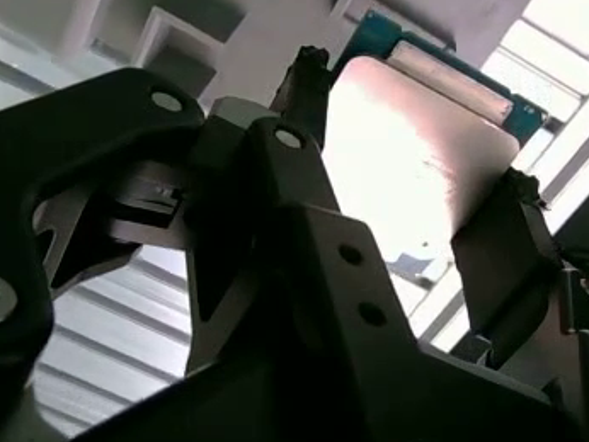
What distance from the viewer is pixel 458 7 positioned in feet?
0.973

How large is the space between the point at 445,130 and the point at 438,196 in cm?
1.6

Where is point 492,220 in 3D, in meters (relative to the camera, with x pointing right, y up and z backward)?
(0.043, 0.000, -0.143)

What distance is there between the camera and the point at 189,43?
0.326m

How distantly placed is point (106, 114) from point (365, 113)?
0.184ft

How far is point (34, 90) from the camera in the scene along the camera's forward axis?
0.364 m

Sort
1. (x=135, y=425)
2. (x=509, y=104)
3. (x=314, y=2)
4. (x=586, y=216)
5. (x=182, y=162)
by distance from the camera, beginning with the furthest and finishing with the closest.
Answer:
(x=586, y=216)
(x=314, y=2)
(x=509, y=104)
(x=182, y=162)
(x=135, y=425)

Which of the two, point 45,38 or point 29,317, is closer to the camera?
point 29,317

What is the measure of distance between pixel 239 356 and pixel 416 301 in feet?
1.099

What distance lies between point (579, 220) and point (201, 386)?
135.5 cm

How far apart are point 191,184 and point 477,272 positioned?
0.220 feet

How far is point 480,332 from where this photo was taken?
0.430 ft

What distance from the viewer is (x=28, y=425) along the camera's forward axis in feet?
0.222

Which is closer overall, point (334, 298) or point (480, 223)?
point (334, 298)

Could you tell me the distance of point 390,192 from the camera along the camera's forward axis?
14.7 centimetres

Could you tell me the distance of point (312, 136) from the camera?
0.117 m

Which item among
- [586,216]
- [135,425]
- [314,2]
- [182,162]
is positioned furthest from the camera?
[586,216]

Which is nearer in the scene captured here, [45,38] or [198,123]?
[198,123]

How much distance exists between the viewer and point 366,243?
0.090 m

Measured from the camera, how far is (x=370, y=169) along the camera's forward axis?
144 millimetres

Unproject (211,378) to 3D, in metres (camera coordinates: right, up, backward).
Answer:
(-0.009, -0.017, -0.074)

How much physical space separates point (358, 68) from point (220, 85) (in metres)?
0.215

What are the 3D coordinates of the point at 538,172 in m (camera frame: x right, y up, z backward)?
(0.128, 0.025, -0.344)
